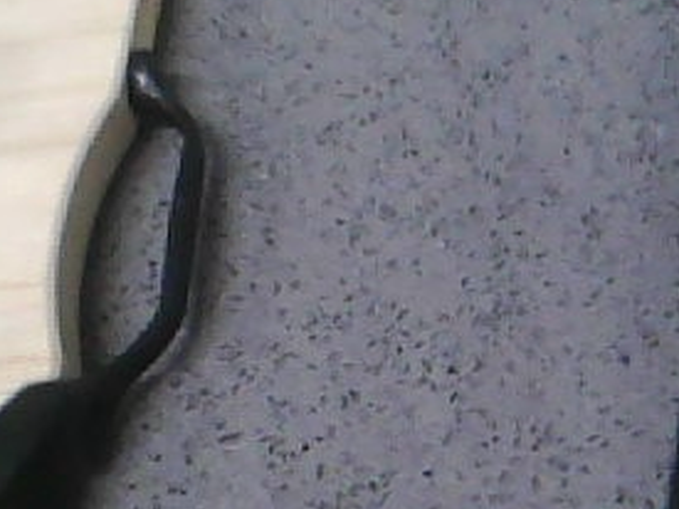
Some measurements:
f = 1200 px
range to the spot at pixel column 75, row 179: 283 millimetres.
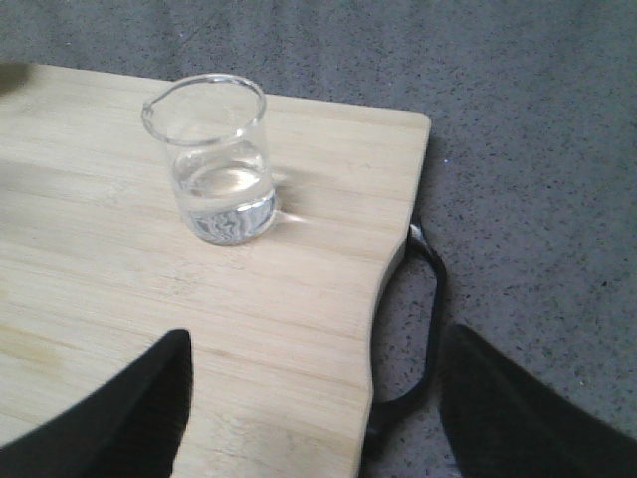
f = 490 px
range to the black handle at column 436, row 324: 197 millimetres.
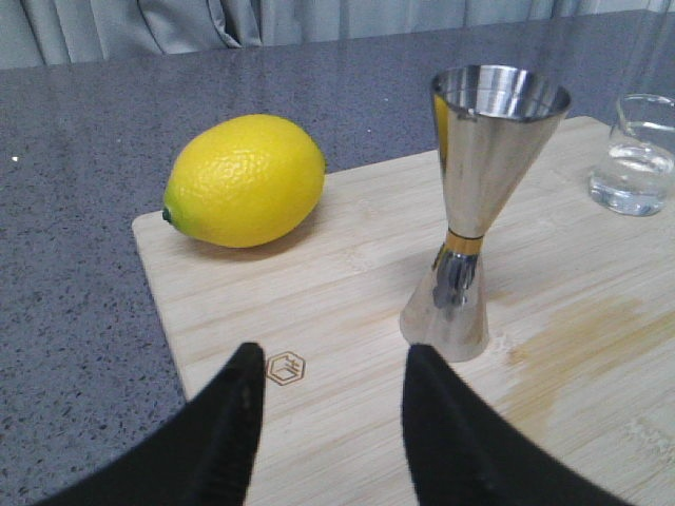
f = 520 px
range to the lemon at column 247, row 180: 247 millimetres.
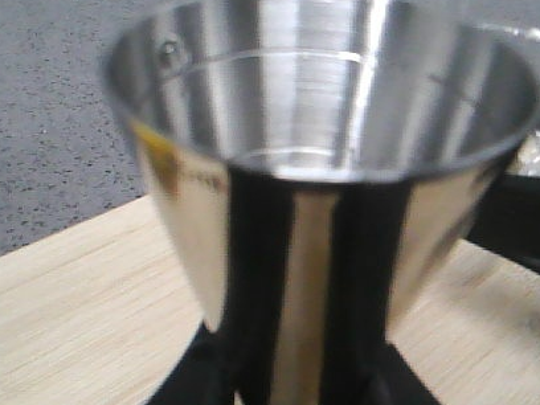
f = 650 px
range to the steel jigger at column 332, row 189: 59 millimetres.
